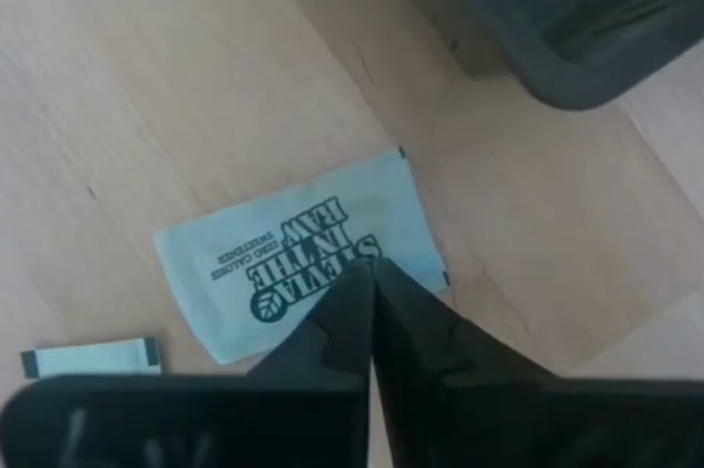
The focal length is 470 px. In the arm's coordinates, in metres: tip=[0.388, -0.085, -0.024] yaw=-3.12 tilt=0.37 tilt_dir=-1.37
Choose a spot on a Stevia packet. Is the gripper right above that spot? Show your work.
Stevia packet: pixel (296, 247)
Spot straight below the gripper: (369, 291)
Gap right in the image ≈ -0.016 m
Gap up in the image ≈ 0.010 m
Image right, in the arm's axes = (cos(yaw), sin(yaw)) = (cos(-3.12), sin(-3.12)) = (-1.000, -0.022)
Image up, in the arm's axes = (-sin(yaw), cos(yaw)) = (0.022, -1.000)
Move = gap right · image right + gap up · image up = -0.016 · (-1.000, -0.022) + 0.010 · (0.022, -1.000) = (0.016, -0.010) m
Goal = tip + move = (0.388, -0.085) + (0.016, -0.010) = (0.404, -0.095) m
Distance to move = √(0.016² + (-0.010)²) = 0.019 m
Lined up (within 0.02 m)? 0.019 < 0.02, so yes
